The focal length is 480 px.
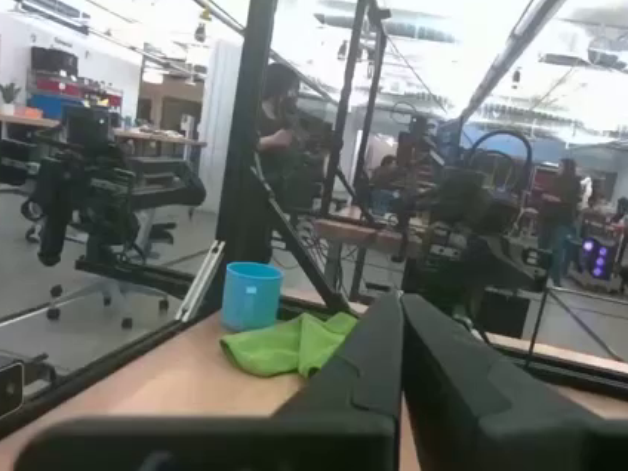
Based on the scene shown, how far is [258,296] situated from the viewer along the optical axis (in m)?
0.706

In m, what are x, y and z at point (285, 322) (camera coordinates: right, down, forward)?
(-0.047, 0.146, 0.806)

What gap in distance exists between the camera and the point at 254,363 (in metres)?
0.607

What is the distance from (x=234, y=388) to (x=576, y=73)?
4325mm

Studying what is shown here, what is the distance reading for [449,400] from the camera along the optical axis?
65 millimetres

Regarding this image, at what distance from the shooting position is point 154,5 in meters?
4.208

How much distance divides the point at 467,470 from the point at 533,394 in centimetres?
1.3

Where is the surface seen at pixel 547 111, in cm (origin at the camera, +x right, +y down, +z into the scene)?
(201.1, -106.4, 399.8)

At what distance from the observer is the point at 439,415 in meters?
0.070

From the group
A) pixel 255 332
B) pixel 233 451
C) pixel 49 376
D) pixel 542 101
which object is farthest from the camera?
pixel 542 101

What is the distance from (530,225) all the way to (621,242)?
3.870 metres

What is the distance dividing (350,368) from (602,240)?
4.415 m

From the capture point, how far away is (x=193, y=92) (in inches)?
162.34

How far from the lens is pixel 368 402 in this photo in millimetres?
59

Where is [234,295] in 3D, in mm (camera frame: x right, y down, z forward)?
(-115, 88, 708)

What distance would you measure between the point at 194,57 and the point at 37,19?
132.0cm

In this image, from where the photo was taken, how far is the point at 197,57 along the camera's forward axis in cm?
426.4

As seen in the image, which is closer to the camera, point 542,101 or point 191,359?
point 191,359

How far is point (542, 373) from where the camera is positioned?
2.396 ft

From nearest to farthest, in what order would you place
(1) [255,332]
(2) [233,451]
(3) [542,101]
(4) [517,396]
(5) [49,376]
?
(2) [233,451] < (4) [517,396] < (5) [49,376] < (1) [255,332] < (3) [542,101]

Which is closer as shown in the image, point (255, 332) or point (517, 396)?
point (517, 396)

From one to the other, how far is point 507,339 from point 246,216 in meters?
0.547

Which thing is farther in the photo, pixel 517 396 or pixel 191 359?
pixel 191 359
